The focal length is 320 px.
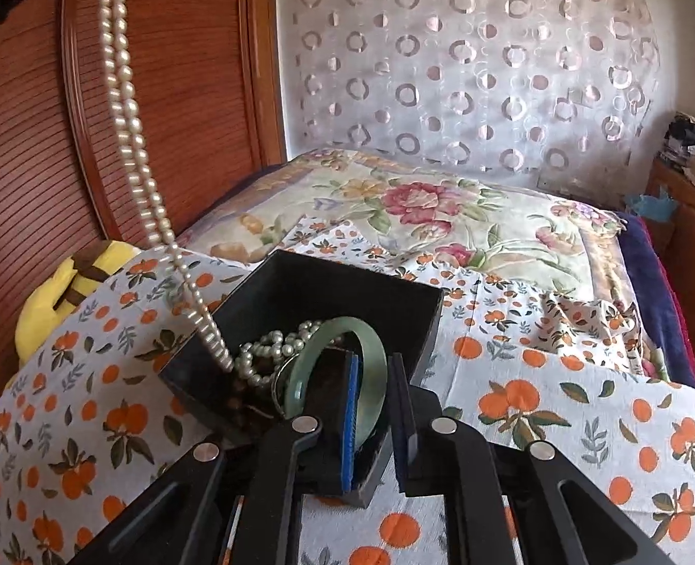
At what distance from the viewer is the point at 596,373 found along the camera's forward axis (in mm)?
180

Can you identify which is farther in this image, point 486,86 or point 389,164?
point 486,86

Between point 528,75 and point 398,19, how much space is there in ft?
2.67

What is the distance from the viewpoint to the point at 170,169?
0.85 metres

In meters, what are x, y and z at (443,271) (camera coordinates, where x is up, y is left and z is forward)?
(0.025, -0.221, 0.713)

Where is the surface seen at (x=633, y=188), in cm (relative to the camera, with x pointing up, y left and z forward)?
(58.8, -173.0, 128.6)

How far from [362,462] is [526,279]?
2.297 ft

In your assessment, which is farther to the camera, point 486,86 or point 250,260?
point 486,86

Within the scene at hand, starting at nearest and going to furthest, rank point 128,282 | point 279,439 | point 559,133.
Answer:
point 279,439 → point 128,282 → point 559,133

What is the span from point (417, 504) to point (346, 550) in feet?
0.15

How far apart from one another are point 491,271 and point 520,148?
1330 millimetres

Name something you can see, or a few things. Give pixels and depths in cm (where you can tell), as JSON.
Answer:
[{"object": "wooden bed panel", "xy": [21, 143]}, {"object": "green jade bangle", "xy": [340, 327]}, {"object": "black box", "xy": [352, 272], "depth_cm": 21.0}, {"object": "floral blanket", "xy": [425, 205], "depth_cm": 98.3}, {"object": "yellow plush toy", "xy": [63, 293]}, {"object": "orange-print cloth", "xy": [528, 401], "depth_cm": 17.8}]

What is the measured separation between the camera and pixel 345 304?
222mm

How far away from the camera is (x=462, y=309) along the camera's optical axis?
2.017ft

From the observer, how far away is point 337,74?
1.73 m

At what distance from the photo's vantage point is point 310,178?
1.12 m

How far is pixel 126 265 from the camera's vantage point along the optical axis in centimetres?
35.0

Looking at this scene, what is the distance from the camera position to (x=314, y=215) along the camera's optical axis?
3.101ft
